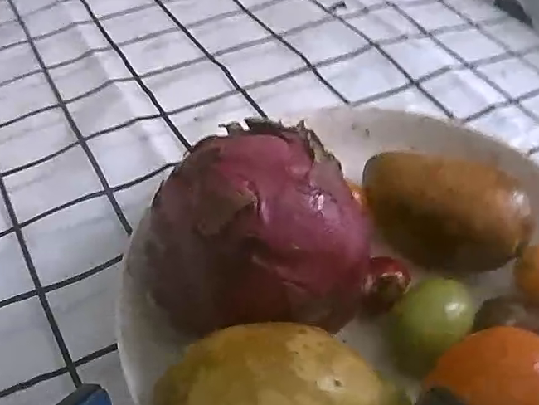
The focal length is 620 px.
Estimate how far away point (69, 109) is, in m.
0.325
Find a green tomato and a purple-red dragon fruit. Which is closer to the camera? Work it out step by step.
Green tomato: at (434, 313), depth: about 21.3 cm
Purple-red dragon fruit: at (264, 234), depth: about 17.5 cm
Compare the depths: 17.5 < 21.3
Closer to the camera: purple-red dragon fruit
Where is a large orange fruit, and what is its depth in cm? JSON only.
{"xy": [504, 379], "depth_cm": 17.1}
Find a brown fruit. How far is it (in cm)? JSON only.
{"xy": [446, 209], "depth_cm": 23.3}
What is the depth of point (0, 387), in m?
0.219
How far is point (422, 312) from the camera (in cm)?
21.3
